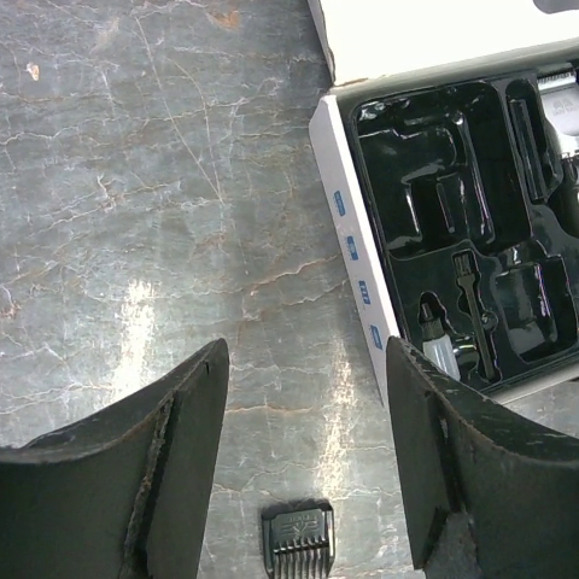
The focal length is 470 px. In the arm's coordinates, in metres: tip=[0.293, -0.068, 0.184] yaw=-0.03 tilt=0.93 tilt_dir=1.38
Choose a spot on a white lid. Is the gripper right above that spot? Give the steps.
White lid: pixel (373, 39)
Going straight down, the gripper lands at: (256, 326)
Offset right in the picture ~ 0.060 m
Offset up in the picture ~ 0.167 m
Picture right, in the arm's axes = (cos(yaw), sin(yaw)) = (cos(-0.03), sin(-0.03)) = (1.000, -0.030)
Picture up, in the arm's axes = (-sin(yaw), cos(yaw)) = (0.030, 1.000)
Move = offset right * picture right + offset up * picture up = 0.060 * (1.000, -0.030) + 0.167 * (0.030, 1.000) = (0.065, 0.165) m
Target = tip + move = (0.293, -0.068) + (0.065, 0.165) = (0.358, 0.097) m
Distance to move = sqrt(0.065**2 + 0.165**2) = 0.177 m
Lined up (within 0.02 m)? 0.177 >= 0.02, so no
